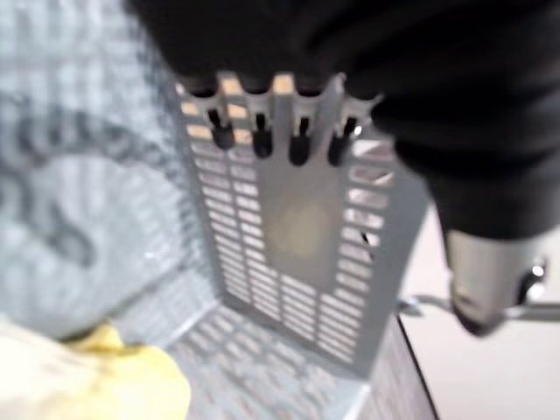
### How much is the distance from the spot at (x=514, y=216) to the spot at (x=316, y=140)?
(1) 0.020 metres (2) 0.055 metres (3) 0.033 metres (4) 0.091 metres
(4)

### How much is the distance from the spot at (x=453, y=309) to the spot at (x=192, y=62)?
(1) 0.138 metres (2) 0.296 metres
(1)

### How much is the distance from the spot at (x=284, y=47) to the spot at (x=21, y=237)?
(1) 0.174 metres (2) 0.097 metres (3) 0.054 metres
(1)

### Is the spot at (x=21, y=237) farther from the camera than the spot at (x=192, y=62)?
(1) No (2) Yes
(2)

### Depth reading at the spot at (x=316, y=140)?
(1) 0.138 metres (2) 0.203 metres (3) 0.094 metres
(1)

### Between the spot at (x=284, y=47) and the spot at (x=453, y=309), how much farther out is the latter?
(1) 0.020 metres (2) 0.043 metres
(2)

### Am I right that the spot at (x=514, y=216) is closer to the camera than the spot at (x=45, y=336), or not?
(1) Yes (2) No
(1)

